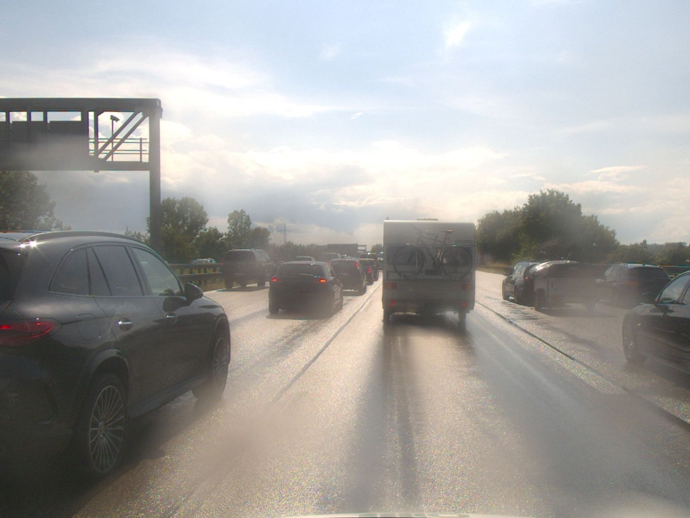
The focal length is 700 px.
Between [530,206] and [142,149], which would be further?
[530,206]

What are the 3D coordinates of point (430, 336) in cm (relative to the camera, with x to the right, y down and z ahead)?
(169, 147, 1368)

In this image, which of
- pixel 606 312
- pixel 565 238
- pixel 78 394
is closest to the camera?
pixel 78 394

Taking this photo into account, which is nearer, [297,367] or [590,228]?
[297,367]

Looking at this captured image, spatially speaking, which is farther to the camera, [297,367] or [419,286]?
[419,286]

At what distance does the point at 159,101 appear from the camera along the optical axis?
30.6 meters

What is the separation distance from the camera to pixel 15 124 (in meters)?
31.7

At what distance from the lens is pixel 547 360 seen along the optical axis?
10.4m

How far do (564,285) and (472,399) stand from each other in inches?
520

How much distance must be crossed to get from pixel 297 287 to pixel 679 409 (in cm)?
1208

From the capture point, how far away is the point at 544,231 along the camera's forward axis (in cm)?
7580

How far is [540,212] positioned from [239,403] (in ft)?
241

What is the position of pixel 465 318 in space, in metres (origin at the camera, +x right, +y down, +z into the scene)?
(2.77, 1.30, 15.81)

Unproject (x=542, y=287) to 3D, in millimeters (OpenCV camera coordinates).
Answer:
(6138, 850, 21404)

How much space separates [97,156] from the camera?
30.5m

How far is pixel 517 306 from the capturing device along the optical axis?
22661 mm

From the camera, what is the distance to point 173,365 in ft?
19.6

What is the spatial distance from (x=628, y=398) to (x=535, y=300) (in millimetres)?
16185

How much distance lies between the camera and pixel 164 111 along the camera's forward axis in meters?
30.6

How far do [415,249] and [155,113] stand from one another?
1858 cm

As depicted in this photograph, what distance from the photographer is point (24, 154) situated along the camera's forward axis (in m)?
31.8

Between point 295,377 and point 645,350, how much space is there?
16.7ft

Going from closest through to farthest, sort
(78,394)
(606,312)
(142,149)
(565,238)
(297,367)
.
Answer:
(78,394)
(297,367)
(606,312)
(142,149)
(565,238)
